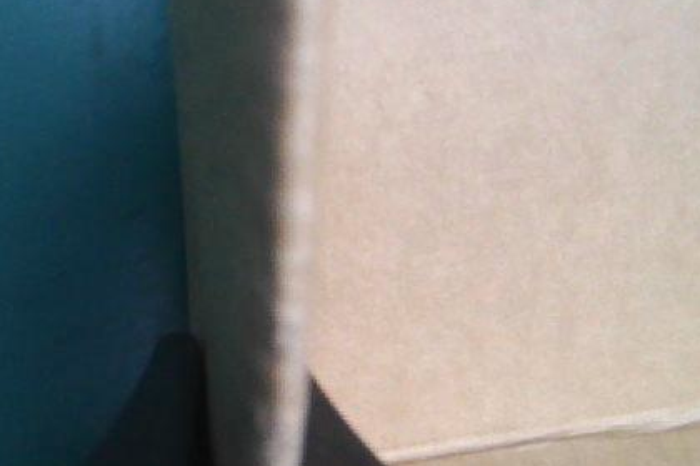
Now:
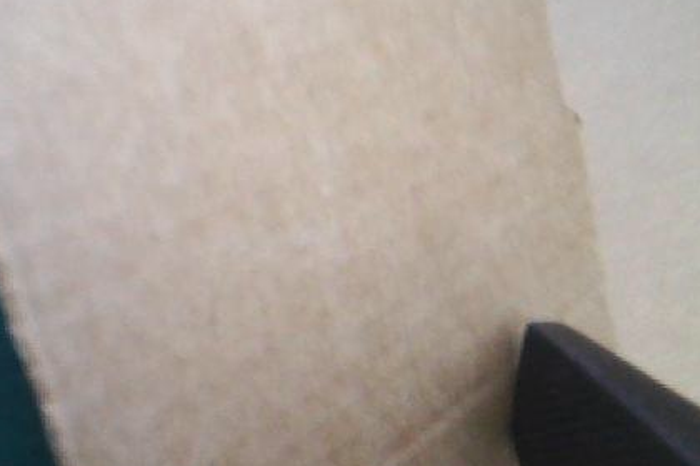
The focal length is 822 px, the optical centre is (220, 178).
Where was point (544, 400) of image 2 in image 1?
on the gripper
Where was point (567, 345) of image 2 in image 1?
on the gripper
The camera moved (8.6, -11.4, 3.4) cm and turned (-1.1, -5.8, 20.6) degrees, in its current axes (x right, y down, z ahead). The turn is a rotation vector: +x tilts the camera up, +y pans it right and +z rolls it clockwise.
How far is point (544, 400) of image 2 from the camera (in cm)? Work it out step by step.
Match in image 1: it moves with the camera, so can't triangulate
Depth by eye ≈ 11.0 cm
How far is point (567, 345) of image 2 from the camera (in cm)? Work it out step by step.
Match in image 1: it moves with the camera, so can't triangulate
Depth by eye ≈ 10.7 cm
